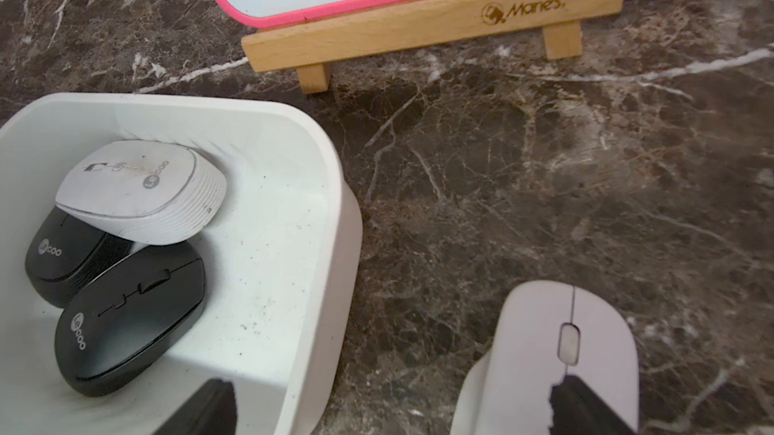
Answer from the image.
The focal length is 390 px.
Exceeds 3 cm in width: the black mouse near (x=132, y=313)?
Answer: Yes.
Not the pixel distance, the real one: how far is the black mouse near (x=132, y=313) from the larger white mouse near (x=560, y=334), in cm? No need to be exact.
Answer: Around 22 cm.
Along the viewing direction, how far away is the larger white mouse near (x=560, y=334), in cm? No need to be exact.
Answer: Around 16 cm.
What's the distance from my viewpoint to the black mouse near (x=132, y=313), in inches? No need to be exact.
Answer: Around 8 in.
